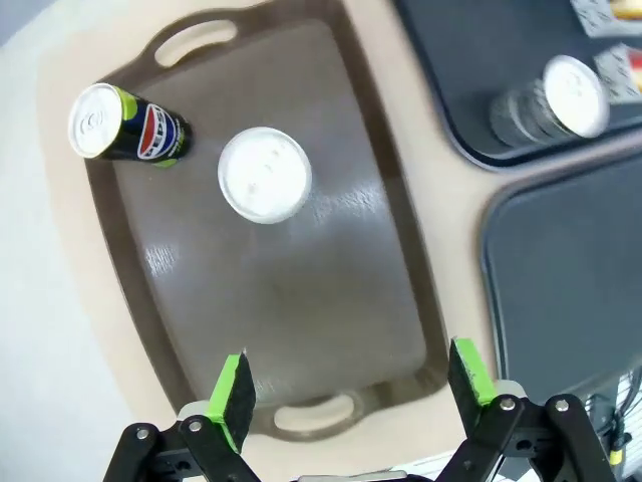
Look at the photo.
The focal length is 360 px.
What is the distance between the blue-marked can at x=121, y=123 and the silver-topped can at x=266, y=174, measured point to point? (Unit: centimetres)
11cm
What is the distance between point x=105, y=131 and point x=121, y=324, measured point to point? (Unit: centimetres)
24cm
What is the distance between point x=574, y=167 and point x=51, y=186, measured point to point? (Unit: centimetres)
57cm
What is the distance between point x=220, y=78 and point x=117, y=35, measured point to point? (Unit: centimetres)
15cm
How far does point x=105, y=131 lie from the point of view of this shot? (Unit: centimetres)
20cm
